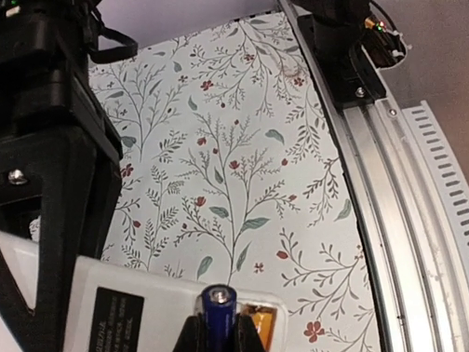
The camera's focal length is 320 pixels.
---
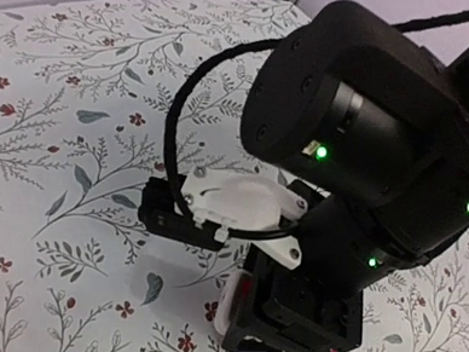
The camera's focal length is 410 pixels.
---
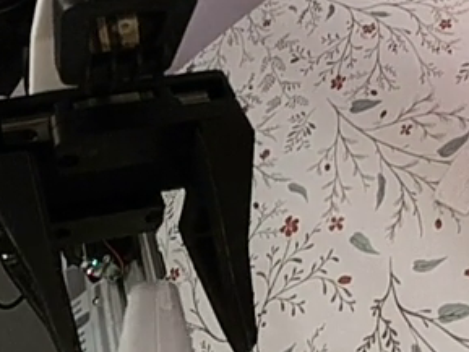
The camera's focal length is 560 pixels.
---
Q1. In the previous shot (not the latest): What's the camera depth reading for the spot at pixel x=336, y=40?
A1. 13.1 cm.

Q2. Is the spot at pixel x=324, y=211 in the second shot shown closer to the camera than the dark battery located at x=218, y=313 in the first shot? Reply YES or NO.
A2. NO.

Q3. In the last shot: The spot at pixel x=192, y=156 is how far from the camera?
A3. 20.6 cm.

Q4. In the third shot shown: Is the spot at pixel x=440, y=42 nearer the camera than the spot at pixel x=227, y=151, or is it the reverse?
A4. The spot at pixel x=227, y=151.

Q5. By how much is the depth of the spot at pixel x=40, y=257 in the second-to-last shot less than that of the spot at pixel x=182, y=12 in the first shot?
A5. 25.6 cm.

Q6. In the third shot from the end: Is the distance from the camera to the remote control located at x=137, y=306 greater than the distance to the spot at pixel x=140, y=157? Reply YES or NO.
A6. NO.

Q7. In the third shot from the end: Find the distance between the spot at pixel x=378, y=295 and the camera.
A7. 26.1 cm.

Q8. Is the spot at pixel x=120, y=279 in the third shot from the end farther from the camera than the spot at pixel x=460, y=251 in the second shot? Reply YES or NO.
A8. NO.

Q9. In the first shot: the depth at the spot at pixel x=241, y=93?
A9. 41.4 cm.

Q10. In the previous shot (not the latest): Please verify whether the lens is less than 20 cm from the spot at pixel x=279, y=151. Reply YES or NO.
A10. YES.

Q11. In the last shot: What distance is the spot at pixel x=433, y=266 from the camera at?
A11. 38.9 cm.

